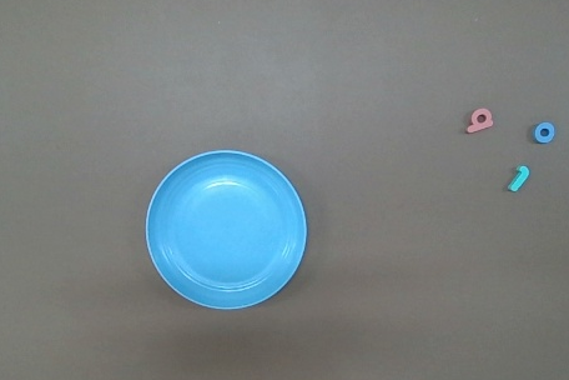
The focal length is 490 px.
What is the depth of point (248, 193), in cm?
60.6
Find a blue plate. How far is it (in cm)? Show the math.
Location: (227, 229)
Edges: (169, 173), (282, 287)
Size in the image = √((282 - 169)² + (287 - 173)²) = 161 px
Physical size ≈ 19.8 cm
Depth = focal length × physical size / size in the image = 490 × 19.8 / 161 = 60.3 cm
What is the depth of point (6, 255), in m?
0.625
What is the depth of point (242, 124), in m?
0.599
